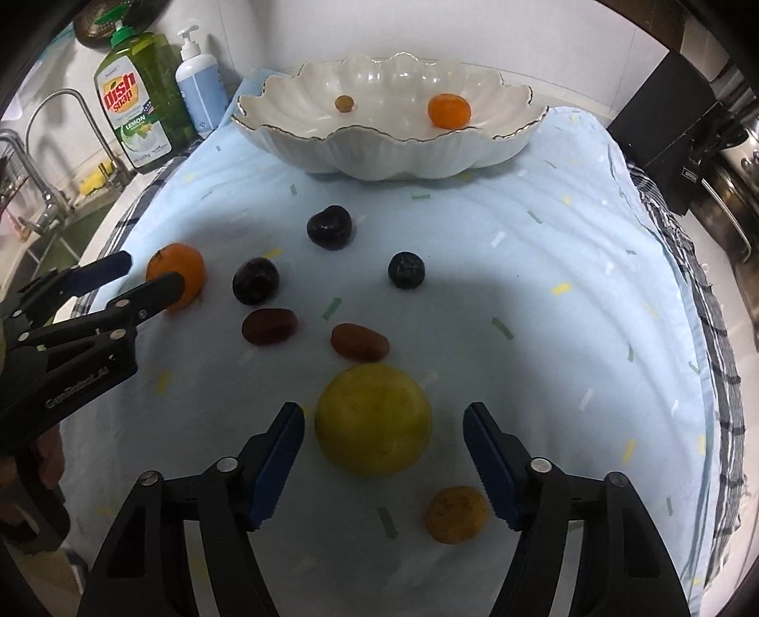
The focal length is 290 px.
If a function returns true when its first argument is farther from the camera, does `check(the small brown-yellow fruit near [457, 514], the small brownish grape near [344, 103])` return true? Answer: no
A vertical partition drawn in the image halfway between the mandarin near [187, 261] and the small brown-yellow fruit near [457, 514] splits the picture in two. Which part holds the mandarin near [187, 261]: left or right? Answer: left
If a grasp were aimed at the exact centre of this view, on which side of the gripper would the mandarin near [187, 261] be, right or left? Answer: left
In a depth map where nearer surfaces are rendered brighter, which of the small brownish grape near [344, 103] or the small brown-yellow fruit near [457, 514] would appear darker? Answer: the small brownish grape
